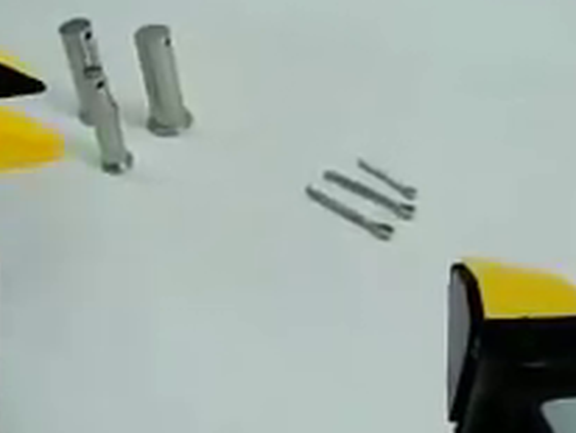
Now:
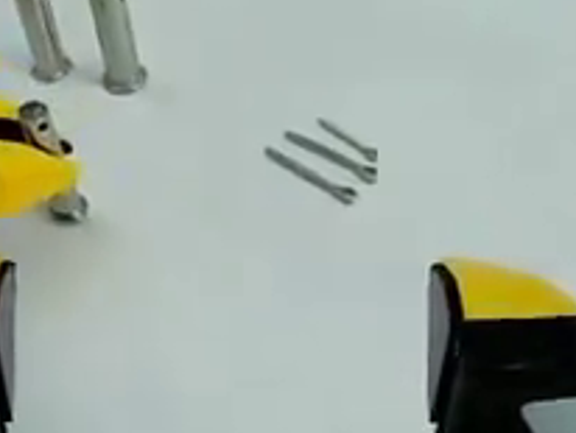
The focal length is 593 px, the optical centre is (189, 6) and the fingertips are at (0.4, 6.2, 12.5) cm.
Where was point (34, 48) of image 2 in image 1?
[81, 93]
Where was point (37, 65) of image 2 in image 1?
[83, 109]
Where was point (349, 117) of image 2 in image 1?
[387, 157]
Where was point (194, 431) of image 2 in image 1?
out of view
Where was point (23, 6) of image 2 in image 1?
[72, 52]
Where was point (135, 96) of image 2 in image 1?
[180, 138]
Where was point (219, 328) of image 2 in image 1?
[253, 359]
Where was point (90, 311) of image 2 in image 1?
[120, 344]
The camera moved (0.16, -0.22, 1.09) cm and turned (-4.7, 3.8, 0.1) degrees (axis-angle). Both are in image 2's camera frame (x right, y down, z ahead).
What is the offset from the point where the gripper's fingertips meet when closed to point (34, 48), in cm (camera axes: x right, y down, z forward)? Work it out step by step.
Match in image 1: (81, 93)
Lens distortion: small
Without the rotation = (81, 93) rotated by (4.7, -3.8, -0.1) degrees = (41, 45)
Disparity in x = 41 - 34 = 7 px, too small to triangulate
Depth by eye ~ 33.9 cm
Right of the camera ~ -9.0 cm
Down from the camera ~ 2.5 cm
Offset = (right, down, depth) - fingertips = (-9.0, 2.5, 33.9) - (0.4, 6.2, 12.5) = (-9.4, -3.7, 21.4) cm
Between the fingers? no
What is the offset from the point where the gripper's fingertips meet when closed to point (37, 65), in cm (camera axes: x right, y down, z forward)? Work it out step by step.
Match in image 1: (83, 109)
Lens distortion: small
Without the rotation = (83, 109) rotated by (4.7, -3.8, -0.1) degrees = (43, 61)
Disparity in x = 43 - 37 = 6 px, too small to triangulate
Depth by eye ~ 34.5 cm
Right of the camera ~ -9.0 cm
Down from the camera ~ 3.5 cm
Offset = (right, down, depth) - fingertips = (-9.0, 3.5, 34.5) - (0.4, 6.2, 12.5) = (-9.4, -2.7, 22.0) cm
Between the fingers? no
